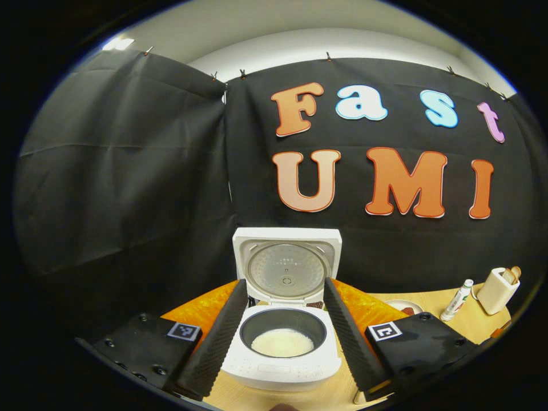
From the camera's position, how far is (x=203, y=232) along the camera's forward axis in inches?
33.69

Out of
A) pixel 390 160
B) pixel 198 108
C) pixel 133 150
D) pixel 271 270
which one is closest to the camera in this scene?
pixel 271 270

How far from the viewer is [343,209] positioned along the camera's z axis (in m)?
0.757

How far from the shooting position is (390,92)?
56.0 centimetres

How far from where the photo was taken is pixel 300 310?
16.14 inches

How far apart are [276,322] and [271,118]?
1.024 m

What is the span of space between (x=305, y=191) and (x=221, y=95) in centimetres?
92.5

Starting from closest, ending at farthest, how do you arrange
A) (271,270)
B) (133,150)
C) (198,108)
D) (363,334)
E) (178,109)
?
(363,334) → (271,270) → (133,150) → (178,109) → (198,108)

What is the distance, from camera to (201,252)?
2.724 feet

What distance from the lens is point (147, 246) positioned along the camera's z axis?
0.574 m

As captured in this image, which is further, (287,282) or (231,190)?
(231,190)

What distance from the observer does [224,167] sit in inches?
39.75

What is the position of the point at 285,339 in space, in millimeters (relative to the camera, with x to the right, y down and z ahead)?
(26, 428, 380)

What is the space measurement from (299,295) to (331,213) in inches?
18.60

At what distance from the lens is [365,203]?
700 millimetres

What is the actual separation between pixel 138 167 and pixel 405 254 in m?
1.171

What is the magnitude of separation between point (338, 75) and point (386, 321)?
1057mm

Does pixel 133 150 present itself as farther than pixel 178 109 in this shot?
No

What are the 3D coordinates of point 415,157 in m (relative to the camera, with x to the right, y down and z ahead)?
(0.580, -0.229, 0.562)

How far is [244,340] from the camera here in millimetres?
319

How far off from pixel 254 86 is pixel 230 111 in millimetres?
241

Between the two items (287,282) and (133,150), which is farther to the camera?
(133,150)

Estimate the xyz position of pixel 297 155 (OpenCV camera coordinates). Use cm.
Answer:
(10.8, -27.1, 83.5)
